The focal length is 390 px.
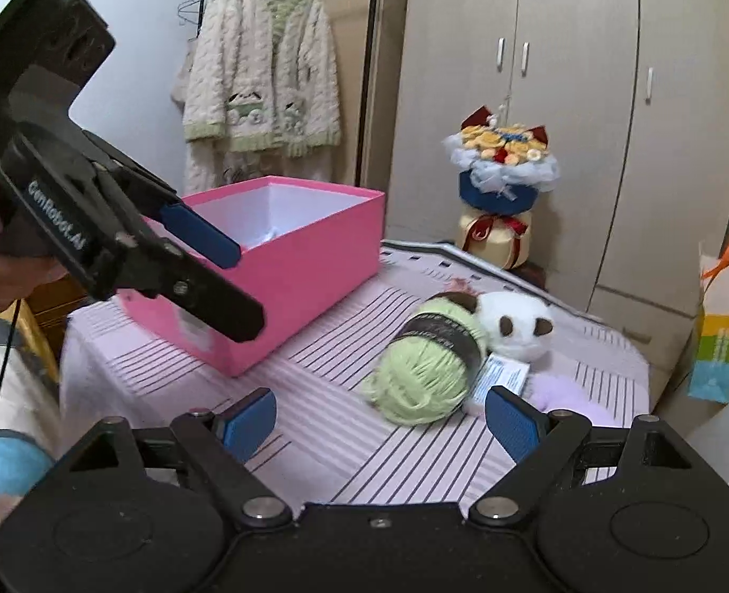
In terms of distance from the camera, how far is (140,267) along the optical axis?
114 mm

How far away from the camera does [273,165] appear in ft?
5.15

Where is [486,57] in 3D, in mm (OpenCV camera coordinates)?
(341, -684, 941)

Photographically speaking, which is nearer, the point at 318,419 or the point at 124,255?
the point at 124,255

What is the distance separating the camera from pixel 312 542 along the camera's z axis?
49mm

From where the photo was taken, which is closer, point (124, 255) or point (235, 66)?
point (124, 255)

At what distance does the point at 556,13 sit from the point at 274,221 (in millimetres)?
949

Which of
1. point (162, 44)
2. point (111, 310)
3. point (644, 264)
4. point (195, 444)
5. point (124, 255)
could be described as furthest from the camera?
point (162, 44)

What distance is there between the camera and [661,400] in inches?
39.34

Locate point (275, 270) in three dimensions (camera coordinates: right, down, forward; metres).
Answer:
(-0.078, -0.023, 0.341)

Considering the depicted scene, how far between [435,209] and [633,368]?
0.89m

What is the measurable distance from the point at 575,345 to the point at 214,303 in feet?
1.39

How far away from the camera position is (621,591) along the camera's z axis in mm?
32

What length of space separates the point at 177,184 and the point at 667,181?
6.172 ft

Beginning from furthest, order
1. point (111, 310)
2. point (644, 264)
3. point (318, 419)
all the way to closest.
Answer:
point (644, 264) → point (111, 310) → point (318, 419)

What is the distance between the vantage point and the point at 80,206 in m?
0.09

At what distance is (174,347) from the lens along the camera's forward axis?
14.32 inches

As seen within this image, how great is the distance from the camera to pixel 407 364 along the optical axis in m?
0.28

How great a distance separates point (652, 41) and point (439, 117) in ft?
2.27

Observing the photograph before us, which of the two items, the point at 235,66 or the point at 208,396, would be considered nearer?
the point at 208,396

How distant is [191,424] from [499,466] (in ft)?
0.83

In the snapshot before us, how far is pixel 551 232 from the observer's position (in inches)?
40.52

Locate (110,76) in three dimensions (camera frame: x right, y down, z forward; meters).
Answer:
(-1.035, -0.890, 1.173)
